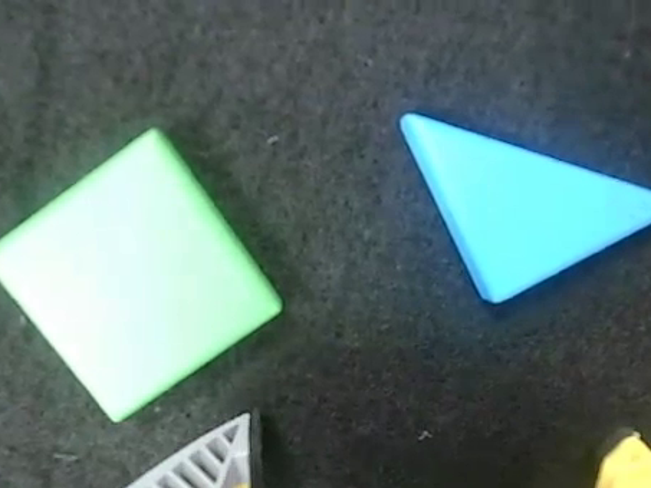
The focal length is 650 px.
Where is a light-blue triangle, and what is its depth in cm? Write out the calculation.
Location: (522, 208)
Endpoints: (495, 303), (543, 155)
Size in pixels = √((543 − 495)² + (303 − 155)²) = 156 px
Physical size ≈ 2.4 cm
Depth = focal length × physical size / size in pixels = 650 × 2.4 / 156 = 10.0 cm
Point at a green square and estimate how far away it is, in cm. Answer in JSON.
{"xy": [135, 274], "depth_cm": 10.6}
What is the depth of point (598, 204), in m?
0.106
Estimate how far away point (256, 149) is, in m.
0.111
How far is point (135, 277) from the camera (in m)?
0.106
